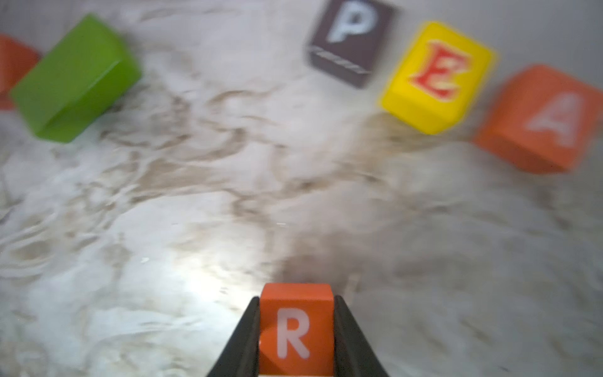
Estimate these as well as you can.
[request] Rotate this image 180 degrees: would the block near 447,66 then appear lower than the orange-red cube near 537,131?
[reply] Yes.
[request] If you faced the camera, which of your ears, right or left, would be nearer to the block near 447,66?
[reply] Left.
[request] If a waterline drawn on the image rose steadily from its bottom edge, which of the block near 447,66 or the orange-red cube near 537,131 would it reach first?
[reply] The orange-red cube.
